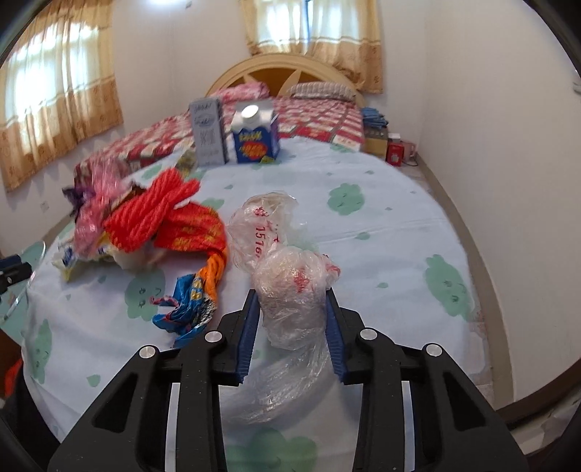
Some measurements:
The blue-orange wrapper @ (196, 298) is how far from the blue carton @ (256, 136)? Report lengths in cm.
30.6 centimetres.
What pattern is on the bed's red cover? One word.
Checked
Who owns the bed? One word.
Unknown; the photo can't show that.
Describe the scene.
A black gripper reaches over a pale table with green spots, near a crumpled, see-through wrapper. More crumpled wrappers in red, orange, blue and pink lie to the left, with two small boxes standing towards the back. Behind the table is a bed with a curved wooden headboard, and there are patterned curtains at the windows.
